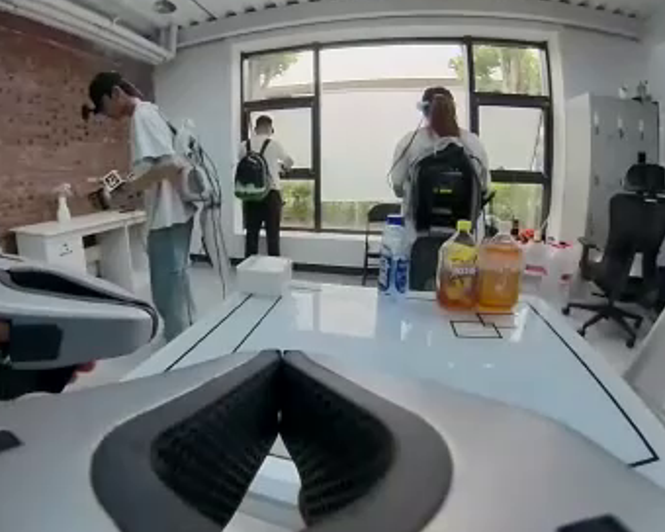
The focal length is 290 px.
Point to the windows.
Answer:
(515, 135)

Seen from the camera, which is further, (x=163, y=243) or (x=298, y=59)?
(x=298, y=59)

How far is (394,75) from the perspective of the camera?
2.88 metres

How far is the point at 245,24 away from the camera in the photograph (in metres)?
2.50

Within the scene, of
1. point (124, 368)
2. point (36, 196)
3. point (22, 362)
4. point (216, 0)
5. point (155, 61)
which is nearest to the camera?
point (22, 362)

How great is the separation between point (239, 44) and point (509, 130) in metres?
3.25

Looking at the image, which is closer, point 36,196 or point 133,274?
point 36,196

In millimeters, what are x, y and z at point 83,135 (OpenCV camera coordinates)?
(-2429, -1210, 2097)

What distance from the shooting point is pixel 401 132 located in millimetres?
3063

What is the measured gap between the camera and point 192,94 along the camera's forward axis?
295.2cm

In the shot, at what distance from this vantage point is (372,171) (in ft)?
10.60

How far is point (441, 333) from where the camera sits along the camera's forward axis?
61.3cm

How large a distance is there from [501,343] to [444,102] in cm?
120.3

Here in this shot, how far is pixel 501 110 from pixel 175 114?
3.90 meters

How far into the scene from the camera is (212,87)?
2902mm

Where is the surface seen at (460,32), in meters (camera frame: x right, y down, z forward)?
(1.480, -2.411, 2.519)

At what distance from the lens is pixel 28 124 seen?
5.000 feet

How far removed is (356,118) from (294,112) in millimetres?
739
